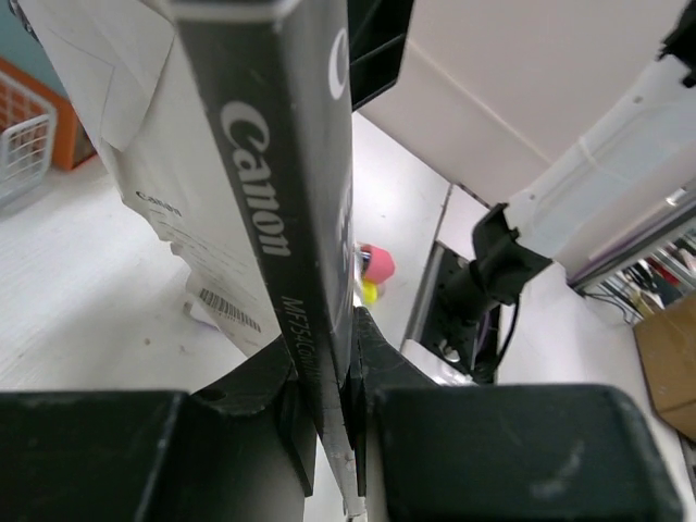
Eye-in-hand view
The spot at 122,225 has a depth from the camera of 15 in.
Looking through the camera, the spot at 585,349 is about 27 in away.
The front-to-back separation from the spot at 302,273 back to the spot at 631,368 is 26 in.
